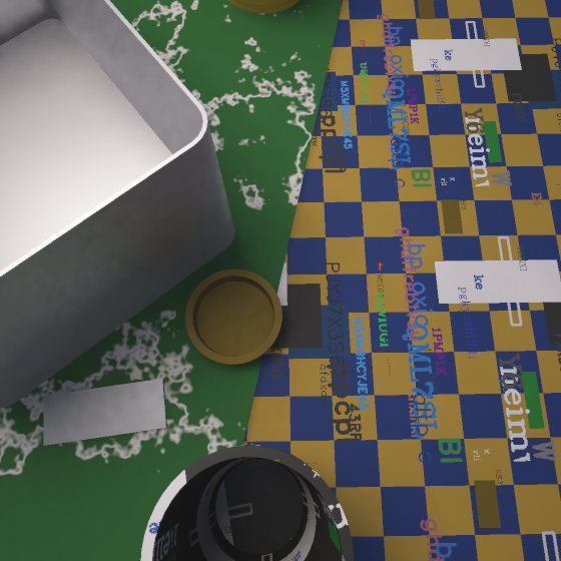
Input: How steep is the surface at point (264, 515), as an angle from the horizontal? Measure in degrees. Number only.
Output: 0
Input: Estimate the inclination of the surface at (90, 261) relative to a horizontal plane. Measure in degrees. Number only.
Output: 90
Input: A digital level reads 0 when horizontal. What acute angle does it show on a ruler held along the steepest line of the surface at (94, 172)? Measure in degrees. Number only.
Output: 0
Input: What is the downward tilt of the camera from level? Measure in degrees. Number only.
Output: 74
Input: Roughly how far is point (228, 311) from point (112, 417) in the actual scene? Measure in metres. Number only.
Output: 0.098
